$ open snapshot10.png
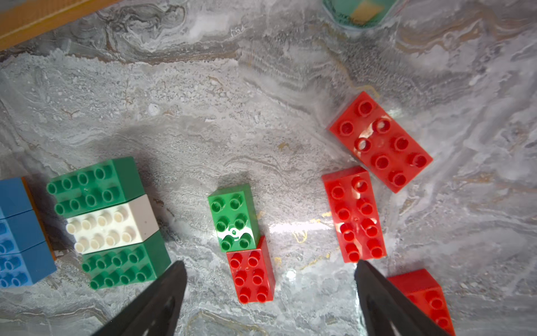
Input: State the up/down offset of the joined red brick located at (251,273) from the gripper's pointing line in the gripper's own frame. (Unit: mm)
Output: Move 64 mm down.
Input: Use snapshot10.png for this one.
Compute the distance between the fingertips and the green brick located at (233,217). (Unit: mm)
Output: Something like 66 mm.
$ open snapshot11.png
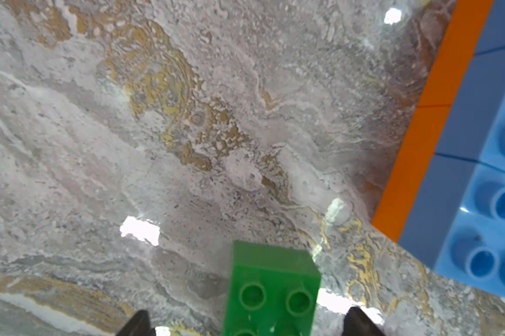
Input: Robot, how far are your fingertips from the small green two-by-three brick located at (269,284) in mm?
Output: The fingertips are 13 mm from the small green two-by-three brick located at (269,284).
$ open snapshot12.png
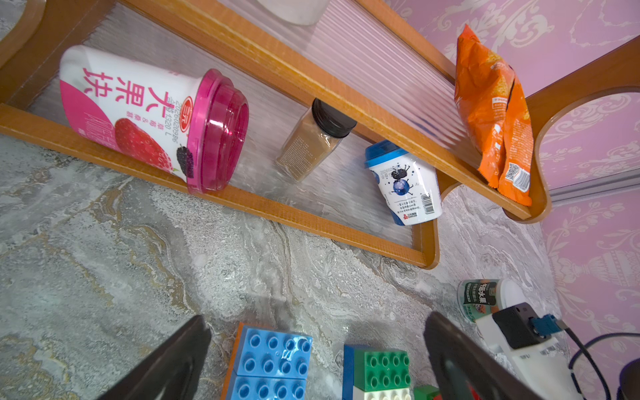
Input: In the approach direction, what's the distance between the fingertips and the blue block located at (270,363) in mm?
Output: The blue block located at (270,363): 47 mm.
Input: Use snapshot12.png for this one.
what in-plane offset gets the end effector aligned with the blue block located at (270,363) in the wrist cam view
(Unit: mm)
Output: Jog 40 mm to the left and 116 mm down.
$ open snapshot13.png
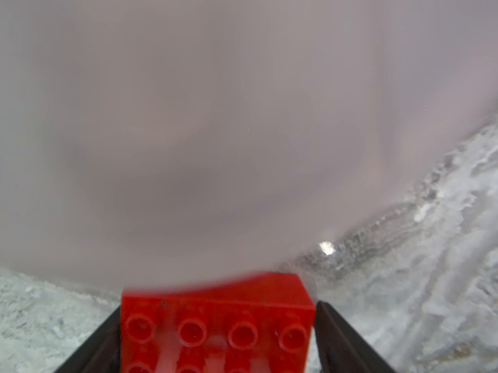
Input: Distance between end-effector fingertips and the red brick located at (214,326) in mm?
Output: It's 21 mm.
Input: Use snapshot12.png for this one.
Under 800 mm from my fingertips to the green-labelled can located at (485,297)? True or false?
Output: true
